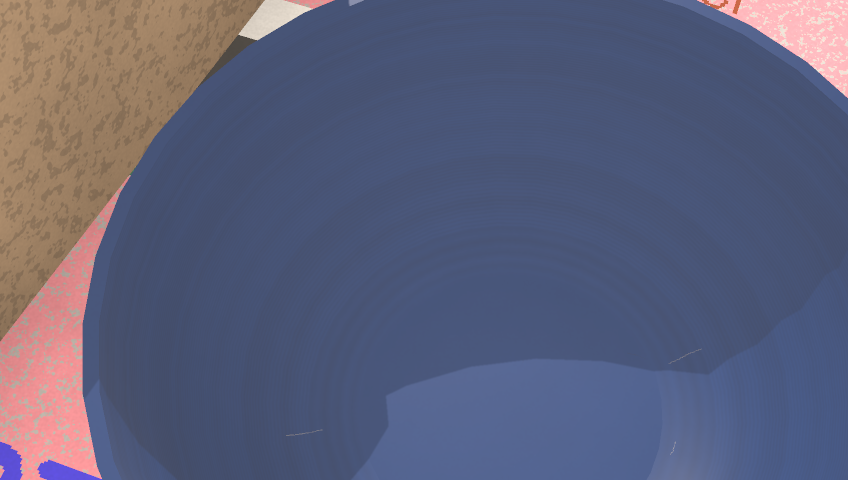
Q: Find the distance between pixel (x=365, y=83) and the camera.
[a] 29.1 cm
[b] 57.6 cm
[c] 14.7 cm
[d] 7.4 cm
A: a
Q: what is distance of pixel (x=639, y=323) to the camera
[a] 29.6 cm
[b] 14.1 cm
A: a
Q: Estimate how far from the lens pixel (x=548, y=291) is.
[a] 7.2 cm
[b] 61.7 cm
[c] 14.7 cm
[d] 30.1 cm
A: d
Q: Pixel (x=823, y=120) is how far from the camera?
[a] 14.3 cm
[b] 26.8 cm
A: b
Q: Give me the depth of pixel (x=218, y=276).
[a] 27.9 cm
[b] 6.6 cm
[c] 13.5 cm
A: a
